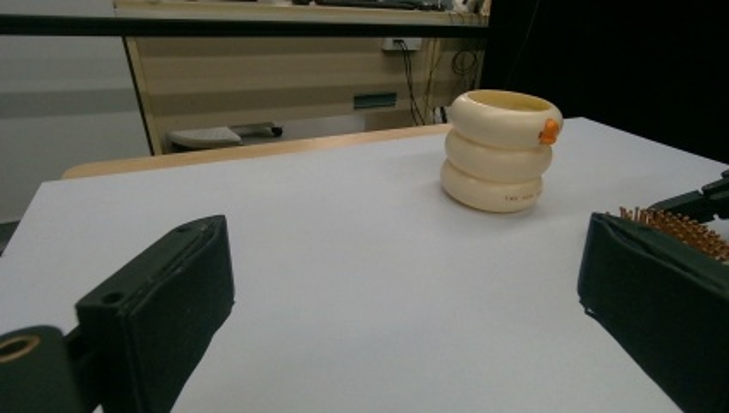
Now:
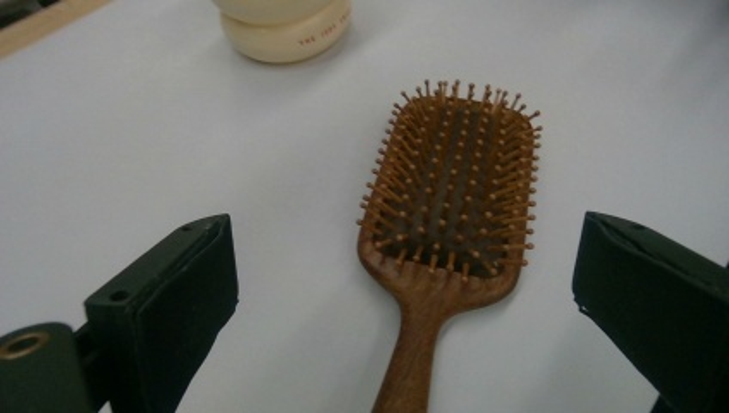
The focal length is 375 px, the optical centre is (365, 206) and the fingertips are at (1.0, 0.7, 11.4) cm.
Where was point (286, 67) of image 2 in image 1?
[484, 214]
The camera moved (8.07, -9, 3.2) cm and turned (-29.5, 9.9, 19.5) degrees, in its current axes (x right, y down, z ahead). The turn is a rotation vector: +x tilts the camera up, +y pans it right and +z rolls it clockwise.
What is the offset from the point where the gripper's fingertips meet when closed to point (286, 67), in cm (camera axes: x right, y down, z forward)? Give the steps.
Same point in image 1: (484, 214)
Lens distortion: small
Without the rotation = (484, 214) rotated by (29.5, -9.9, -19.5) degrees = (388, -25)
Disparity in x = 388 - 286 = 102 px
Pixels from centre = 388 - 365 = 23 px
Depth = (focal length × move right - pixels from centre × move ahead) / disparity = (375 × 8.07 - 23 × 3.2) / 102 = (3026.25 - 73.6) / 102 = 2952.65 / 102 = 28.9 cm
Right of the camera = (x - centre x) × depth / focal length = (286 - 365) × 28.9 / 375 = -6.1 cm
Down from the camera = (y - centre y) × depth / focal length = (67 - 206) × 28.9 / 375 = -10.7 cm
From the fingertips = (right, down, depth) - fingertips = (-6.1, -10.7, 28.9) - (1.0, 0.7, 11.4) = (-7.1, -11.4, 17.5) cm
If I closed now, would that point be between the fingertips? no
